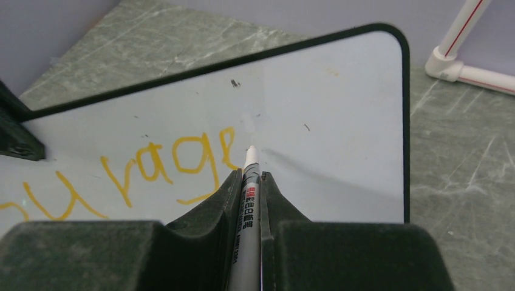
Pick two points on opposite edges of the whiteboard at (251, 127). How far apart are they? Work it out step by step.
Real size ~ 27.4 cm
Endpoints: (33, 133), (408, 123)
Apparent size = sqrt((408 - 33)**2 + (133 - 123)**2) = 375 px
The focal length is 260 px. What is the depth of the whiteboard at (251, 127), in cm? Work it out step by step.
Depth = focal length * real size / apparent size = 260 * 27.4 / 375 = 19.0 cm
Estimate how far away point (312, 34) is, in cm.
52.8
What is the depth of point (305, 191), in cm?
21.7
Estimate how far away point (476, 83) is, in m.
0.419
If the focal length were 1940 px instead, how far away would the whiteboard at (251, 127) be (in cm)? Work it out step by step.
Depth = focal length * real size / apparent size = 1940 * 27.4 / 375 = 141.7 cm
